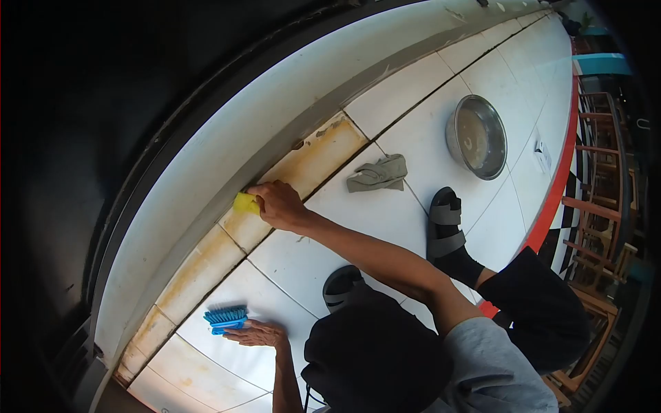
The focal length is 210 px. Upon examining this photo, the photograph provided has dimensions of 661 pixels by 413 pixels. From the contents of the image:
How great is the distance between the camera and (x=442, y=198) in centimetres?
44.8

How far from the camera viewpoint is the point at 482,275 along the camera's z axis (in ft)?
1.297

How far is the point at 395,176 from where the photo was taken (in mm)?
440

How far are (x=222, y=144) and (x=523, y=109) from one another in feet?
3.485

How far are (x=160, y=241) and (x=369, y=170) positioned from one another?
412 mm

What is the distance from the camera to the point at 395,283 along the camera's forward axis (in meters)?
0.318

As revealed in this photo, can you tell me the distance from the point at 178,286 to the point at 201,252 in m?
0.150

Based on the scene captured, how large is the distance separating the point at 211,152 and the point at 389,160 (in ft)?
1.161

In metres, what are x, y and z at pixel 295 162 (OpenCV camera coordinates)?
(-0.090, -0.111, 0.463)

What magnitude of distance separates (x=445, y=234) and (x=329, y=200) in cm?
30.3

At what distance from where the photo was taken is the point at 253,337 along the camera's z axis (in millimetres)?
451

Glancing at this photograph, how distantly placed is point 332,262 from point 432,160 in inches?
14.21

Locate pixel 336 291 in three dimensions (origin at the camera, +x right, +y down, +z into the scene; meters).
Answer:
(0.000, 0.184, 0.472)

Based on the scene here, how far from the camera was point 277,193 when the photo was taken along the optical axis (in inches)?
13.82

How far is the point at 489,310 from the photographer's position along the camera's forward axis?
0.614 metres

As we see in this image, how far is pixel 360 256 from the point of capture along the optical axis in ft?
1.042

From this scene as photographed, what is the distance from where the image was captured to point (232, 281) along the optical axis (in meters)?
0.460

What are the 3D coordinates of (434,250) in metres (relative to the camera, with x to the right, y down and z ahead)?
(0.251, 0.097, 0.498)
